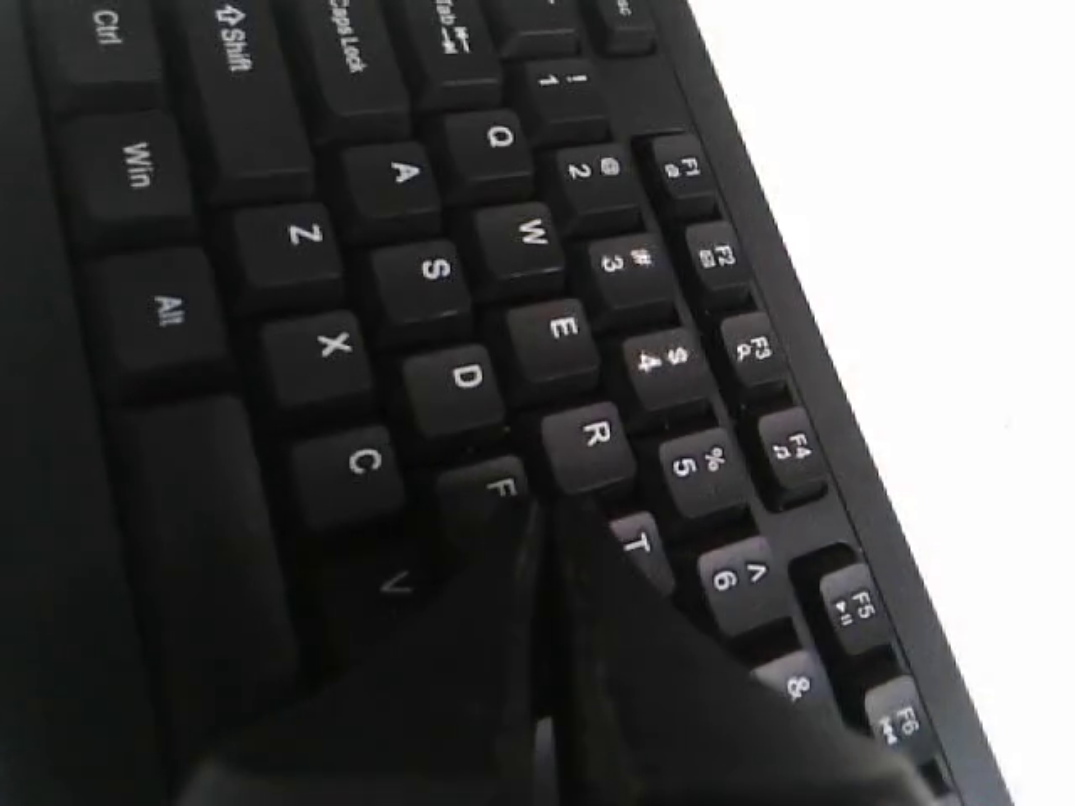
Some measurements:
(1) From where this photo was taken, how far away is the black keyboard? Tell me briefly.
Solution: Its depth is about 129 mm.
